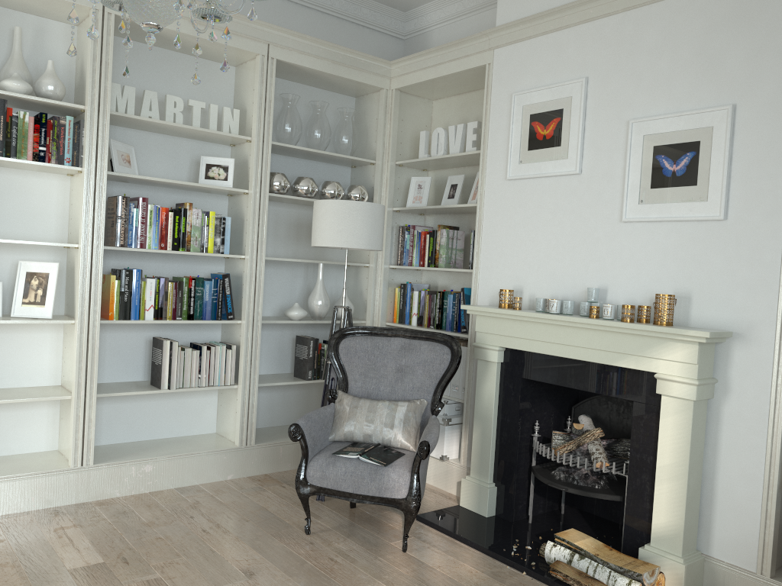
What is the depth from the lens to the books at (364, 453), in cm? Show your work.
Edge pixels: (333, 454), (404, 454)
True span across the view: about 35.7 cm
Span in pixels = 404 - 333 = 71 px
Focal length: about 680 px
Depth = focal length * true span / span in pixels = 680 * 35.7 / 71 = 341.9 cm
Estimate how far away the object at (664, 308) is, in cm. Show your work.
Edge pixels: (664, 293), (664, 326)
True span across the view: about 14.5 cm
Span in pixels = 326 - 293 = 33 px
Depth = focal length * true span / span in pixels = 680 * 14.5 / 33 = 298.8 cm
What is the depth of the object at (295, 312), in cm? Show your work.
Edge pixels: (294, 303), (306, 315)
True span across the view: about 11.7 cm
Span in pixels = sqrt((306 - 294)^2 + (315 - 303)^2) = 17 px
Depth = focal length * true span / span in pixels = 680 * 11.7 / 17 = 468.0 cm
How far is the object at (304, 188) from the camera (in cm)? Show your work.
Edge pixels: (291, 188), (318, 188)
True span across the view: about 17.7 cm
Span in pixels = 318 - 291 = 27 px
Depth = focal length * true span / span in pixels = 680 * 17.7 / 27 = 445.8 cm
